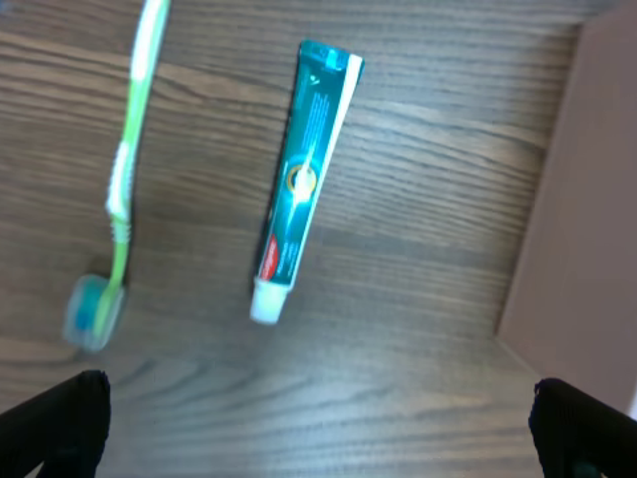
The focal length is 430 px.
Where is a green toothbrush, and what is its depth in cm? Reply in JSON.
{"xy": [97, 299], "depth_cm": 22.7}
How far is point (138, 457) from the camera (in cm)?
25.9
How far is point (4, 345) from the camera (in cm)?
23.9
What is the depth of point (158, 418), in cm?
25.5
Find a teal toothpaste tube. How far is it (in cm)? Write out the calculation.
Position in the image: (329, 65)
Endpoints: (283, 304), (333, 49)
Apparent size = sqrt((333 - 283)**2 + (304 - 49)**2) = 260 px
Actual size ~ 13.4 cm
Depth = focal length * actual size / apparent size = 430 * 13.4 / 260 = 22.2 cm
